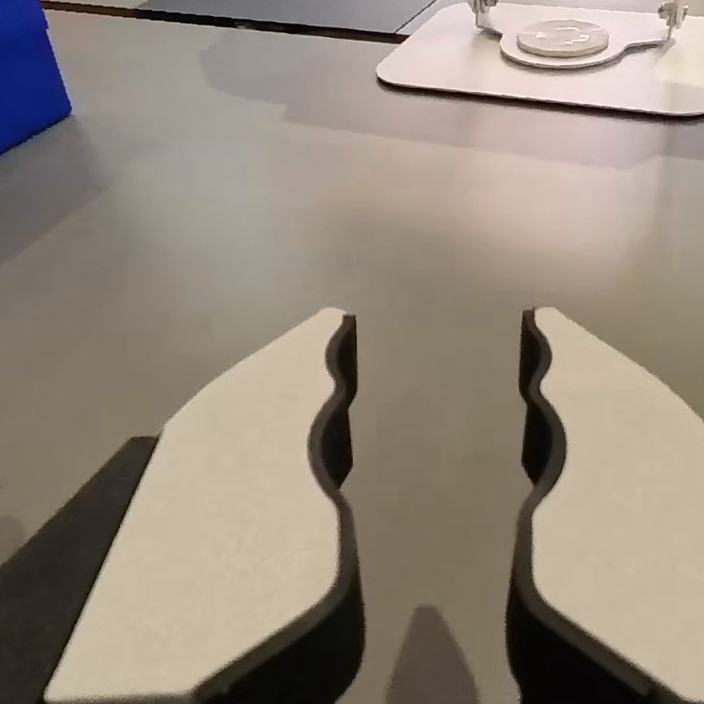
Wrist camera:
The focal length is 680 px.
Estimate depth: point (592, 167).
Approx. 346 mm.

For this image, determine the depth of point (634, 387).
Approx. 98 mm.

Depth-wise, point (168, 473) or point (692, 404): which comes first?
Point (168, 473).

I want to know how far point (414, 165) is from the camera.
Approx. 371 mm.

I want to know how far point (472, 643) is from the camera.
Approx. 176 mm.

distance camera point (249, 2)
Approx. 623 mm.

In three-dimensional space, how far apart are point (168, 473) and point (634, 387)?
Approx. 67 mm.

